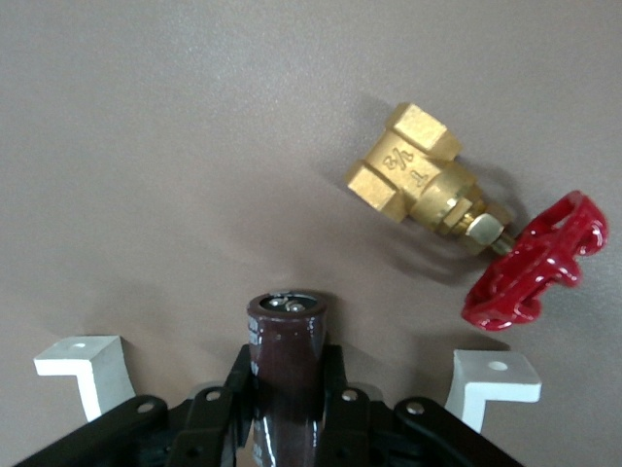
> Please give distance of the brass valve located at (x=418, y=175) from the electrolytic capacitor located at (x=288, y=361). Tell me briefly.
Close to 3 inches.
> Where along the depth axis is the brass valve located at (x=418, y=175), counting from the camera? Tell me briefly.
Estimated at 5 inches.
> distance from camera to the electrolytic capacitor located at (x=288, y=361)? Tell me briefly.
Estimated at 5 inches.
> What is the distance between the camera and pixel (x=488, y=33)? Answer in a sentence.
The depth is 5 inches.
> Which is closest to the camera between pixel (x=157, y=222) and pixel (x=148, y=413)? Tell me briefly.
Pixel (x=148, y=413).
> is pixel (x=501, y=85) closer than 2 inches to the camera
Write 1 for yes and 0 for no.
0
> Depth to pixel (x=225, y=178), please. Answer in a sentence.
The camera is 6 inches from pixel (x=225, y=178).
> Quick one: depth of pixel (x=392, y=260)? Tell me briefly.
Around 6 inches.
